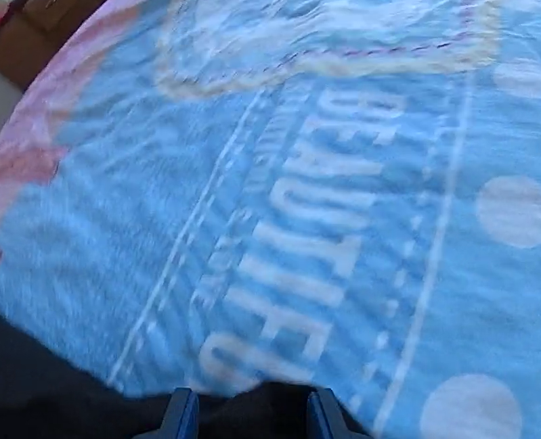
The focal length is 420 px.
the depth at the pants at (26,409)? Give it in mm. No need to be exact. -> Approx. 146 millimetres.
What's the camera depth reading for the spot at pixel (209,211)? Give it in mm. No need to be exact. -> Approx. 209 millimetres.
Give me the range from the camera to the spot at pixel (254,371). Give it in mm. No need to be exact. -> Approx. 145 millimetres.
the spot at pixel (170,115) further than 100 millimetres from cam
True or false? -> True.
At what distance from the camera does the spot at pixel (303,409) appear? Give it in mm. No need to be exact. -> Approx. 110 millimetres.
